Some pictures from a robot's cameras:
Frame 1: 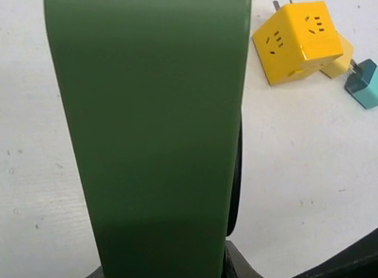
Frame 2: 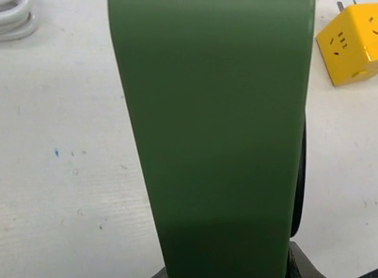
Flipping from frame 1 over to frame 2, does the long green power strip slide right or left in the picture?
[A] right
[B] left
A
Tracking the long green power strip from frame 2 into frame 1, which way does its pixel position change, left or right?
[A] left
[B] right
A
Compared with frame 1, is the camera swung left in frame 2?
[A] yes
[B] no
A
